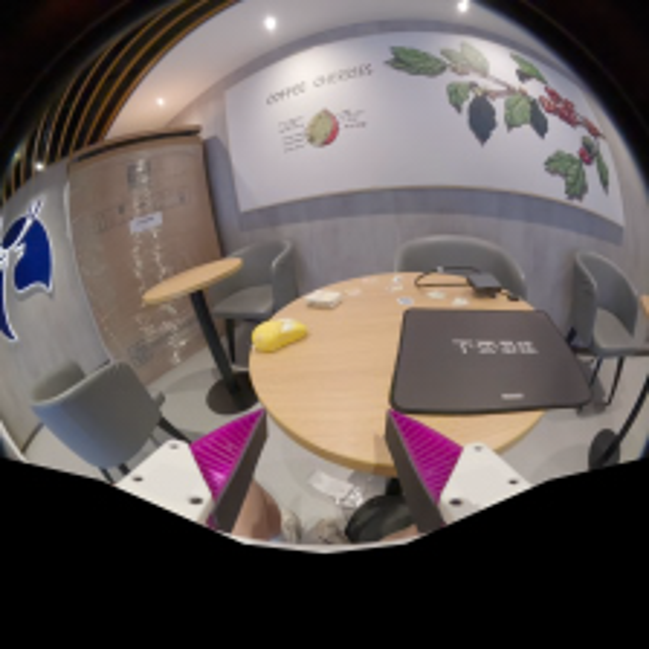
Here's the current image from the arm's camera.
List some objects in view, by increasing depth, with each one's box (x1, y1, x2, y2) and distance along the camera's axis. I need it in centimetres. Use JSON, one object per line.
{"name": "black laptop", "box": [391, 307, 591, 414], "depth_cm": 30.3}
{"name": "small round wooden table", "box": [249, 272, 542, 475], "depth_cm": 30.4}
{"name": "yellow computer mouse", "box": [252, 319, 307, 351], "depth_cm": 39.7}
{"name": "black power adapter", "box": [466, 272, 501, 298], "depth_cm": 44.9}
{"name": "gray chair", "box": [394, 235, 527, 298], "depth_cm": 113.8}
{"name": "small round wooden table", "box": [142, 258, 258, 414], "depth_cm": 152.1}
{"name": "gray chair", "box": [209, 240, 298, 362], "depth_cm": 199.0}

